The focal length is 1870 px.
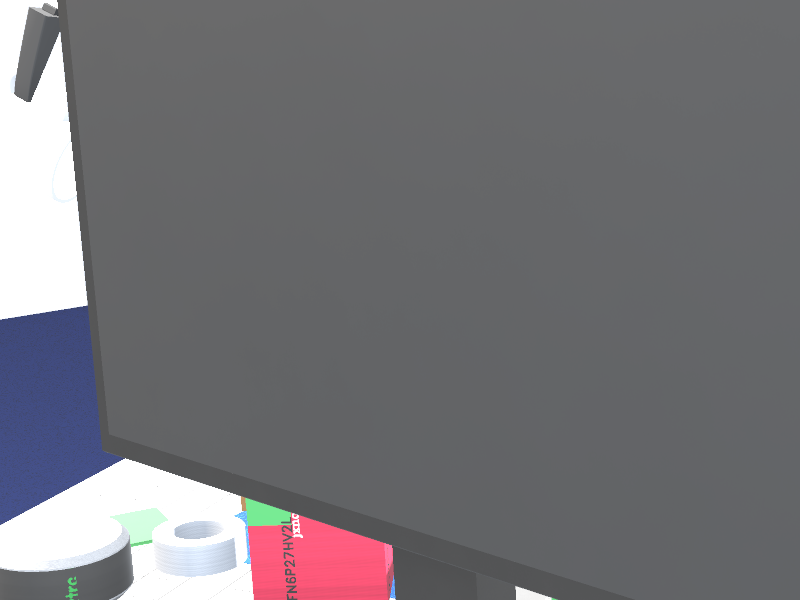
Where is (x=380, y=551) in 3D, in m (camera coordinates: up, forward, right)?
(-0.139, 1.034, -0.011)

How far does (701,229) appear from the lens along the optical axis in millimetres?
691

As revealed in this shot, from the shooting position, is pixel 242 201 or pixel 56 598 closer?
pixel 242 201

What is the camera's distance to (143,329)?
973 mm

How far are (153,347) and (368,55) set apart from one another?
240 mm

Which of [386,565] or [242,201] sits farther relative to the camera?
[386,565]

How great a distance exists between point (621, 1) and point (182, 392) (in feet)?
1.191

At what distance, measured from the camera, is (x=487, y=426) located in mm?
797

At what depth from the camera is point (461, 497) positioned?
818 mm

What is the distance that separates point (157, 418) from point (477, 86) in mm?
310

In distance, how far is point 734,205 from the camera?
678 millimetres

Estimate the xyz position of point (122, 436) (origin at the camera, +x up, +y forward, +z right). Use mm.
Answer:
(-74, 1009, -150)

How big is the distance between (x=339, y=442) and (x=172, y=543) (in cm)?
26.9

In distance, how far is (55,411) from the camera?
381.5 cm

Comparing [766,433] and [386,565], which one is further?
[386,565]

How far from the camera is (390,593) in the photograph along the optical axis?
1.059 m

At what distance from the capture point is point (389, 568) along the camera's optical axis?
1.059 metres
